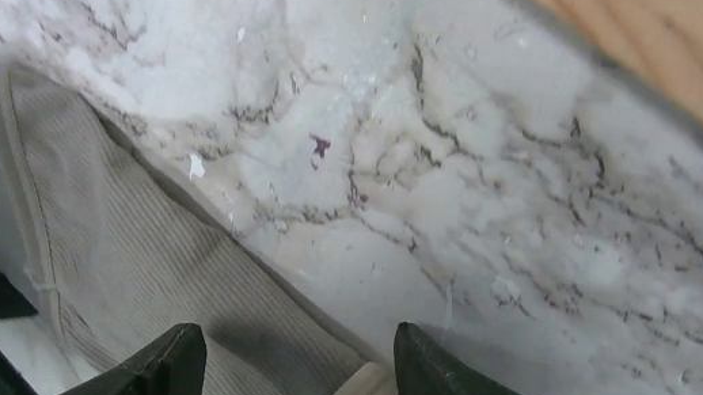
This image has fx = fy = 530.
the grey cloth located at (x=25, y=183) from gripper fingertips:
4.6 inches
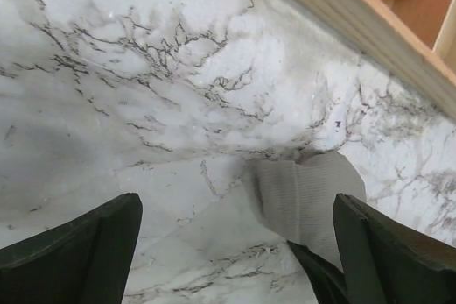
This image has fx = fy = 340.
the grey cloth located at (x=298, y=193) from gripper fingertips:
3.0 inches
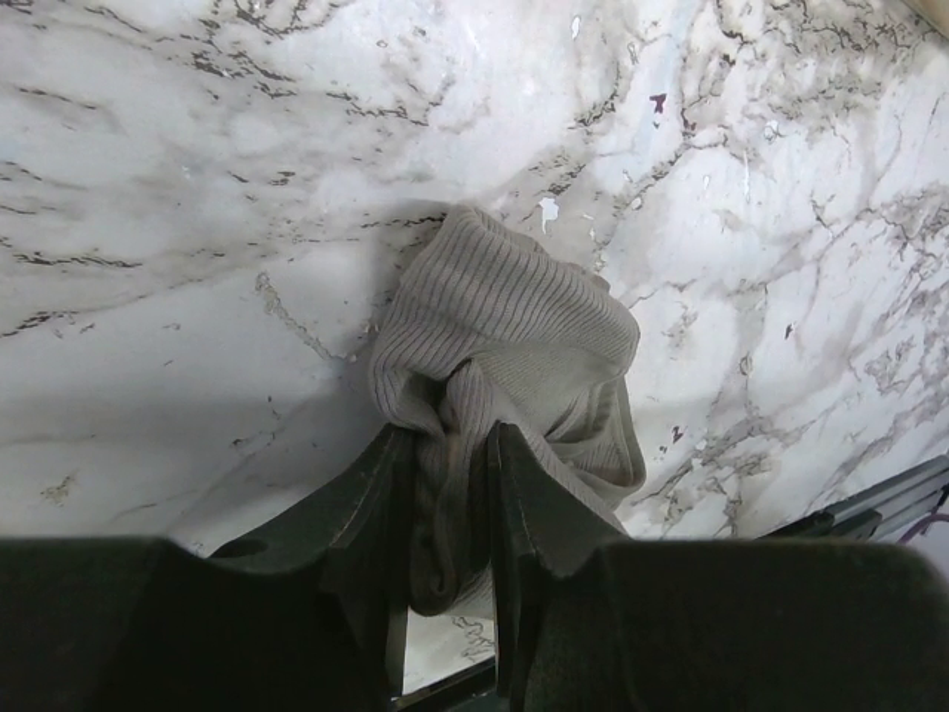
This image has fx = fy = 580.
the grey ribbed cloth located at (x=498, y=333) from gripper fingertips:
1.2 inches
